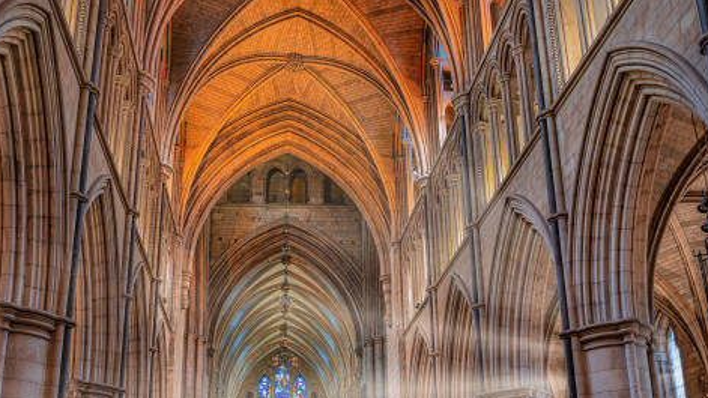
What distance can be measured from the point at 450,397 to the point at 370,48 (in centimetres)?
1008

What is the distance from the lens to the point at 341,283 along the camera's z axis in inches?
1391

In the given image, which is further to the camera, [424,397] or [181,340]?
[181,340]

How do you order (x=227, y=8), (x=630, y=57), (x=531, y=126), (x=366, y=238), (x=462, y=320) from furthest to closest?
1. (x=366, y=238)
2. (x=227, y=8)
3. (x=462, y=320)
4. (x=531, y=126)
5. (x=630, y=57)

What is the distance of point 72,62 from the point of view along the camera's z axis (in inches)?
424

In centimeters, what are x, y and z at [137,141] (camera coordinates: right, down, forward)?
(-427, -113, 1609)

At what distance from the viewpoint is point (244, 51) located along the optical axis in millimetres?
24430

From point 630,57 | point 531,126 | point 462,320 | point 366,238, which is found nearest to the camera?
point 630,57

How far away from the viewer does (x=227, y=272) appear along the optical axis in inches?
1356

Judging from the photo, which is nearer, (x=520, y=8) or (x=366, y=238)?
(x=520, y=8)

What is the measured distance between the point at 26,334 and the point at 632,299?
7391 millimetres

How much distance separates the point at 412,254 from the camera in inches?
994

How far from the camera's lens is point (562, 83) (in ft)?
38.9

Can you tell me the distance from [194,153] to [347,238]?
10560 mm

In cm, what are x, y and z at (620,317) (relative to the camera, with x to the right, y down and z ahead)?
(334, 149, 1028)

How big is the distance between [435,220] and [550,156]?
9.60 meters

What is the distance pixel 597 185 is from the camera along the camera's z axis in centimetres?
1065

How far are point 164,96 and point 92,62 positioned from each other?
9727 mm

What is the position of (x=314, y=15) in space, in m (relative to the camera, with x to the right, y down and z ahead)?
(-1.10, -5.17, 23.09)

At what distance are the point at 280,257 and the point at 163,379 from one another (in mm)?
14018

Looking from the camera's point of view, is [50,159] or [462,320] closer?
[50,159]

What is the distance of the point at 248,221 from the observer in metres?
34.7

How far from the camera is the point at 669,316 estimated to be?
1930cm
